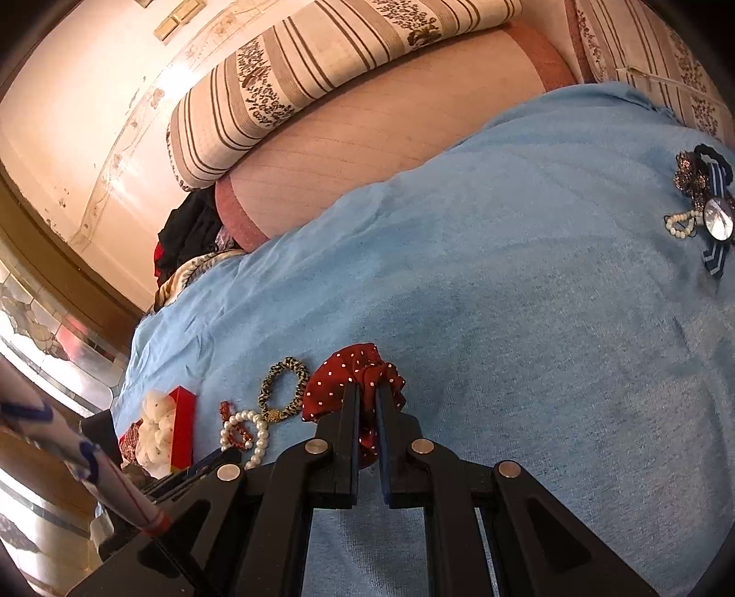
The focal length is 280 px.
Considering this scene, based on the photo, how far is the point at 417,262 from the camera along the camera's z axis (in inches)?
9.79

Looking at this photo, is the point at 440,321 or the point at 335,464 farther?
the point at 440,321

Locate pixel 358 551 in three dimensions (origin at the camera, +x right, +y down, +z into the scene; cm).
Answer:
(-0.3, 14.4, 12.8)

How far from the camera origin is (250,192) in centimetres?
48.7

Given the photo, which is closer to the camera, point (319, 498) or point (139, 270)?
point (319, 498)

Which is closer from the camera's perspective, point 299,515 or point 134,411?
point 299,515

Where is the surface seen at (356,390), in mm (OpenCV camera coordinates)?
(-3, 29, 109)

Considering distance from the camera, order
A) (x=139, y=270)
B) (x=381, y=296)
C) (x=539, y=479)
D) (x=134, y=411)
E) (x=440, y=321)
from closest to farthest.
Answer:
(x=539, y=479) < (x=440, y=321) < (x=381, y=296) < (x=134, y=411) < (x=139, y=270)

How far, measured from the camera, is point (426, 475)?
6.7 centimetres

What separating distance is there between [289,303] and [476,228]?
0.728ft

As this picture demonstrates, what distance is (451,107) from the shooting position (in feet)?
1.158

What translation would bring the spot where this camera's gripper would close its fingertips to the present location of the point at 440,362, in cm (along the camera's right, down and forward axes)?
(5.2, -0.6, 5.6)

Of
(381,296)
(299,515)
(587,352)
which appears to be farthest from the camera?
(381,296)

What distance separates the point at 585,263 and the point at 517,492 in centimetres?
17.9

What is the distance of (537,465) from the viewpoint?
0.114 metres

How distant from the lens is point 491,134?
1.064 ft

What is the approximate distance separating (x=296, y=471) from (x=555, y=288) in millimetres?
190

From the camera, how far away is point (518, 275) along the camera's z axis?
18.5cm

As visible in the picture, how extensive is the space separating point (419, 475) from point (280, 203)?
529 mm

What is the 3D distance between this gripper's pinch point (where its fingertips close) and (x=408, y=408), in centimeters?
6.3

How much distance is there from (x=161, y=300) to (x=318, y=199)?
1.865 ft

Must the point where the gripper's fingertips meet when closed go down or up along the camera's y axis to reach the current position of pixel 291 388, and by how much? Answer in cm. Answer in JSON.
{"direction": "down", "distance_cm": 2.9}

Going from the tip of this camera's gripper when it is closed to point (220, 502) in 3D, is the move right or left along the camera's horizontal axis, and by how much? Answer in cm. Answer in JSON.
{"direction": "left", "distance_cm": 3.5}

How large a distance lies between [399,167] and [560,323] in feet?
1.280

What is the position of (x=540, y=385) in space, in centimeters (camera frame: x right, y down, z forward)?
(10.5, 4.0, 13.9)

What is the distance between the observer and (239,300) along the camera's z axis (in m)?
0.422

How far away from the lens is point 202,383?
34.6 centimetres
